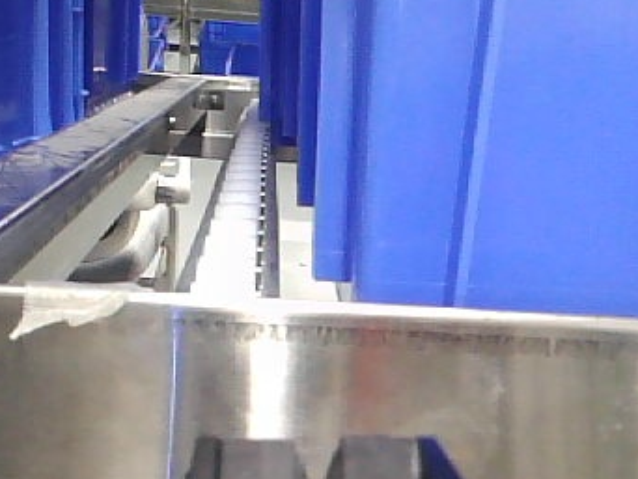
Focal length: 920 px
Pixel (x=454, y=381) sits 22.0 centimetres from the camera.
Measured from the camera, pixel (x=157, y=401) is 21.5 centimetres away.
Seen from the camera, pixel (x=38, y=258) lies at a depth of 31.7 centimetres.
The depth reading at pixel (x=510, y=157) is 23.3 centimetres.
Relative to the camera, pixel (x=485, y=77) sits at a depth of 22.7 centimetres.
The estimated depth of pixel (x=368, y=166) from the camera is 23.9 centimetres.
